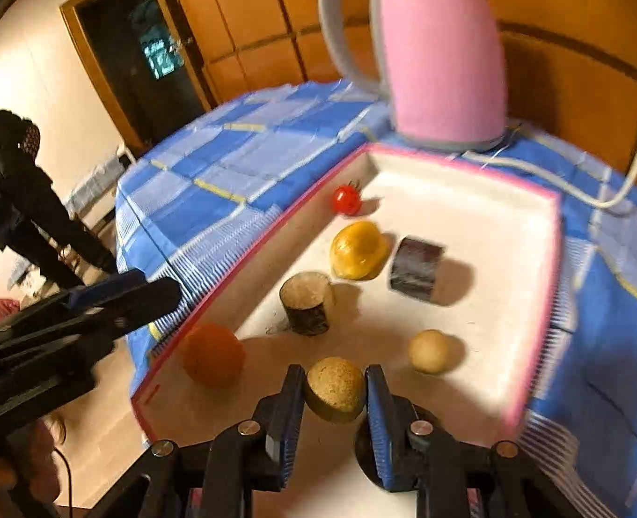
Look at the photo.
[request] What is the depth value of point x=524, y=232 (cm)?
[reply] about 18.5 cm
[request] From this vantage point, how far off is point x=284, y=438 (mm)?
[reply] about 70 mm
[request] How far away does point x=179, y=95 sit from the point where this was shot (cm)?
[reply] about 292.0 cm
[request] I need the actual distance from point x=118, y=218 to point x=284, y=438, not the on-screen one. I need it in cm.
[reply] about 56.1 cm
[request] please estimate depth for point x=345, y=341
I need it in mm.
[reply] about 167 mm
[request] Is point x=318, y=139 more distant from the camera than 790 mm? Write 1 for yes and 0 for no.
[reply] 0
